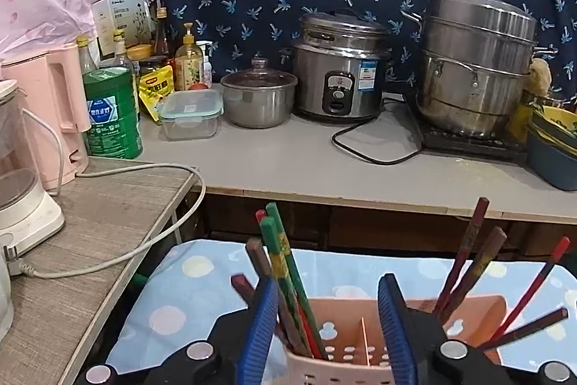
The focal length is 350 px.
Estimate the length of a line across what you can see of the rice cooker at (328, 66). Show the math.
Actual size ≈ 22.6 cm
Edge pixels: (294, 62), (385, 73)
Size in pixels = √((385 - 294)² + (73 - 62)²) = 92 px
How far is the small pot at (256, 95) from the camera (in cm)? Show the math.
Actual size ≈ 15.0 cm
Edge pixels: (244, 126), (267, 67)
Size in pixels = √((267 - 244)² + (126 - 67)²) = 63 px
Depth = focal length × actual size / size in pixels = 350 × 15.0 / 63 = 83.3 cm
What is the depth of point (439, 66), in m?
0.713
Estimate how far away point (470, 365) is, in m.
0.070
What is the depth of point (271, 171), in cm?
65.3
